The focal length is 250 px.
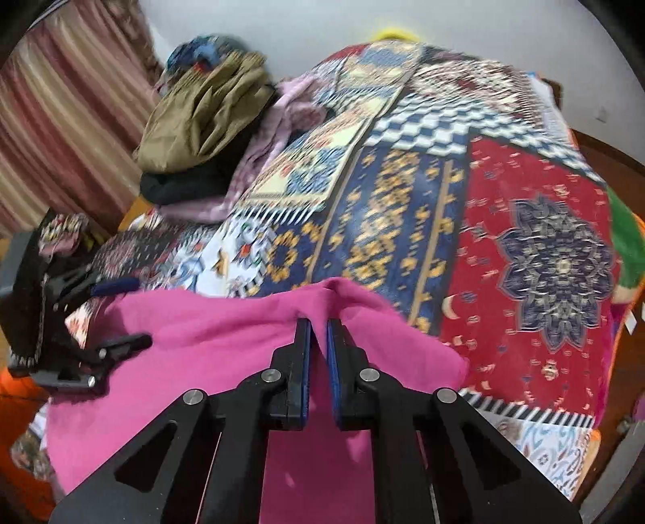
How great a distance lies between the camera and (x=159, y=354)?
0.151 meters

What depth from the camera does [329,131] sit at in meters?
0.221

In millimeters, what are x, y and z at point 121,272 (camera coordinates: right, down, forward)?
(-320, 9, 319)

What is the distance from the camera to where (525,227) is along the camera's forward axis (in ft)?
0.426

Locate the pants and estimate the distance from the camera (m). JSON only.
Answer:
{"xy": [201, 335], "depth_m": 0.140}

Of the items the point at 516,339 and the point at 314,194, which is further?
the point at 314,194

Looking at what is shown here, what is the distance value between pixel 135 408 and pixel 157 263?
0.831 feet

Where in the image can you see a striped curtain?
[60, 100]

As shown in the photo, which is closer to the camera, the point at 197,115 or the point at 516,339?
the point at 516,339

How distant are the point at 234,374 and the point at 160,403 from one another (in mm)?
60

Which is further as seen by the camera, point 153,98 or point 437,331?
point 153,98

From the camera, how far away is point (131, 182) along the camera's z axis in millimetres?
1277

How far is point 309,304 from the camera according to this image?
119 mm

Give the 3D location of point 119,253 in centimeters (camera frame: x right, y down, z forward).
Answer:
(-35.3, -2.5, 34.7)

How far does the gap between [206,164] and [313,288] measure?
22.2cm

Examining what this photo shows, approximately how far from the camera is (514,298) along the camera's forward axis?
125mm

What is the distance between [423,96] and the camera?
244 mm

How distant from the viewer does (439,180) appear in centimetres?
15.8

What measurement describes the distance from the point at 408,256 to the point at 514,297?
0.081 m
